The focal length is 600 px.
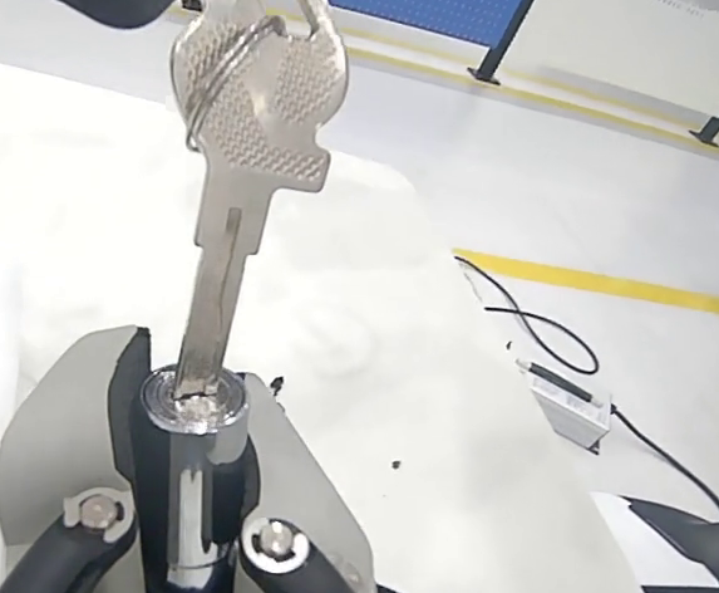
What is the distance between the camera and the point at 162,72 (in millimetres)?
2154

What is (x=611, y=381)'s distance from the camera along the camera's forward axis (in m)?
1.712

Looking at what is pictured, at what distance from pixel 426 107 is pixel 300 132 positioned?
9.436ft

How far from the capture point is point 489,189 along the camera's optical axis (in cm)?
240.4

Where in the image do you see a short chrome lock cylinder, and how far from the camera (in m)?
(196, 479), 0.094 m

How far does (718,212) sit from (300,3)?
133.30 inches

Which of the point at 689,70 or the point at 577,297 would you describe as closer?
the point at 577,297

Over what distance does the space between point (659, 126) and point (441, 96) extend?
1552 mm

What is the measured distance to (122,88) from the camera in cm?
195.1

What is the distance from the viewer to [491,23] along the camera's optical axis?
333.2cm

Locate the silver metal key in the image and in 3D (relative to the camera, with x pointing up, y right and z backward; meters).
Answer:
[249,88], at (0.031, -0.016, -0.092)

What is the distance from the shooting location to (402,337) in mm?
413

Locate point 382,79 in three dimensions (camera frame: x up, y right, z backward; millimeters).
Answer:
(955, 85, -2943)

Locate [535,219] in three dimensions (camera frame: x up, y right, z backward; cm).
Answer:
(25.3, 58.1, -232.9)

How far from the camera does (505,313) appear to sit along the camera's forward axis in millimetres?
1754

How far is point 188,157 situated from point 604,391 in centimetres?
142.9

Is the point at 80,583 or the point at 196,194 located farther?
the point at 196,194

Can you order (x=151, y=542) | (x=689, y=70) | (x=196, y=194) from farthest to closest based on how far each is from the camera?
(x=689, y=70) → (x=196, y=194) → (x=151, y=542)

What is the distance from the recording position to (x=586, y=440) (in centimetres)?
141.5
